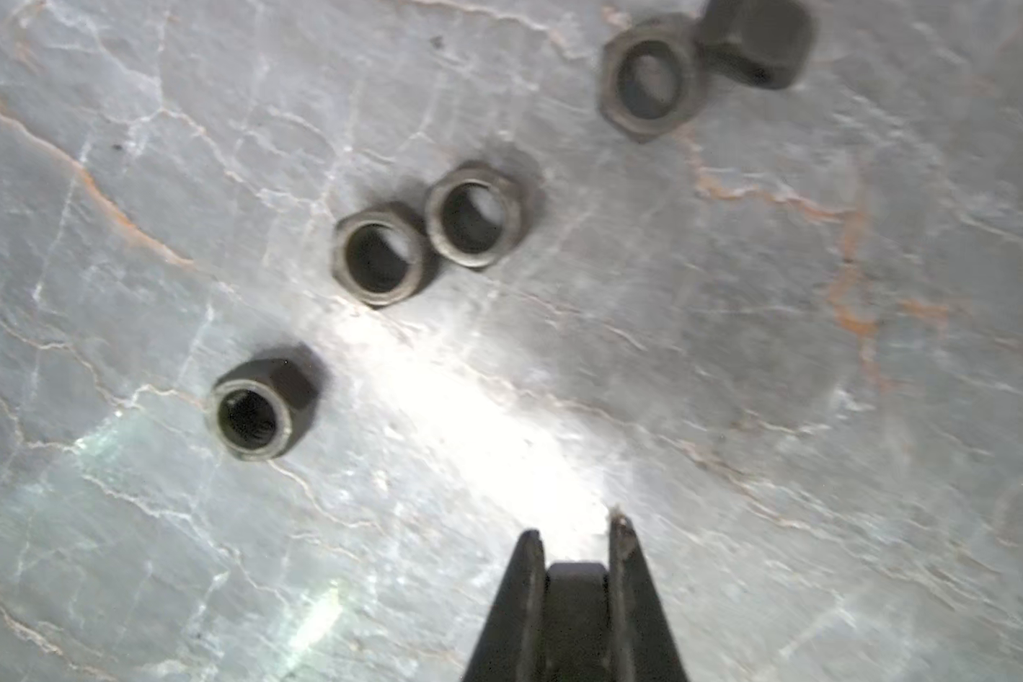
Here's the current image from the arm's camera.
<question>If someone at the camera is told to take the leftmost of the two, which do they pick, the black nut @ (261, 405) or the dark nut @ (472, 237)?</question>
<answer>The black nut.</answer>
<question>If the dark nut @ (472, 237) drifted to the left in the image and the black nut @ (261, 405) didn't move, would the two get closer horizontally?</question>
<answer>Yes.</answer>
